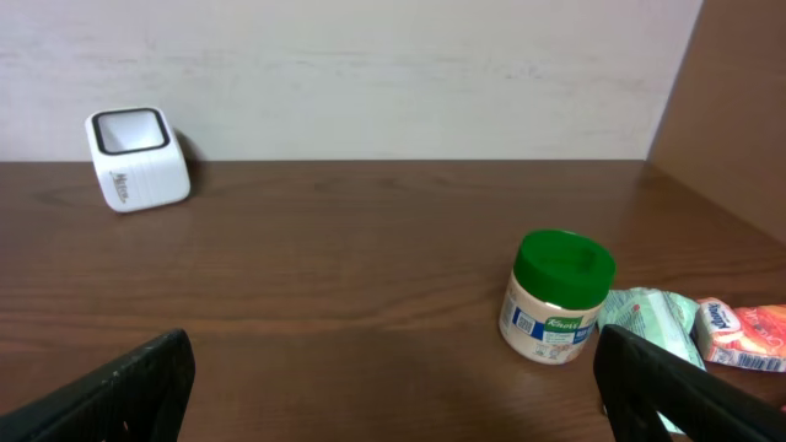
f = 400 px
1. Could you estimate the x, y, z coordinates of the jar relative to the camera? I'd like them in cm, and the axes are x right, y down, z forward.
(11.5, 3.3, 26.4)
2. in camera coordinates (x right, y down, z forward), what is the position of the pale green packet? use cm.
(19.9, 7.1, 30.0)
